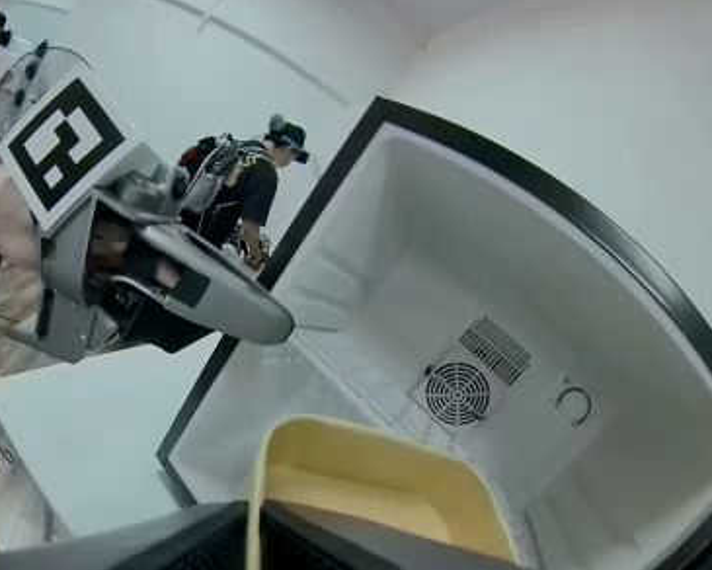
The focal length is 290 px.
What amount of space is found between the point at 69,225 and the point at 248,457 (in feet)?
0.917

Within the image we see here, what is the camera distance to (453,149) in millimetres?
222

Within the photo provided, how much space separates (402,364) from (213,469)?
28.4 centimetres

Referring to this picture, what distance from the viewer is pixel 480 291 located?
0.396m

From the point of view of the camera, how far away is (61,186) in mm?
95

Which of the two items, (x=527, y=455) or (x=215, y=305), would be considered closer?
(x=215, y=305)

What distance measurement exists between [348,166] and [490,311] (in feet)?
0.853

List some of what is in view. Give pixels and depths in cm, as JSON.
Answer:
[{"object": "container", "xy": [387, 494], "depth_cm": 15.1}]

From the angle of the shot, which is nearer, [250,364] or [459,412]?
[250,364]

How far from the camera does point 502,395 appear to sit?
0.362 m

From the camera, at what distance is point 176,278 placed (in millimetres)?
135

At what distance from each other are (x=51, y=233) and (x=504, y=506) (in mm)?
479

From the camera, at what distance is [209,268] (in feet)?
0.460

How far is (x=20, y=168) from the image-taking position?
3.43 inches

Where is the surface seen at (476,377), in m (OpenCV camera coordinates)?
(0.159, 0.110, 0.372)

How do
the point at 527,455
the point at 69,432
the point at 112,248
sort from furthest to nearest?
the point at 527,455 > the point at 69,432 > the point at 112,248

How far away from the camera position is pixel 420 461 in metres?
0.161

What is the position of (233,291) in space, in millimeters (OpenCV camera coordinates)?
(-64, 2, 147)
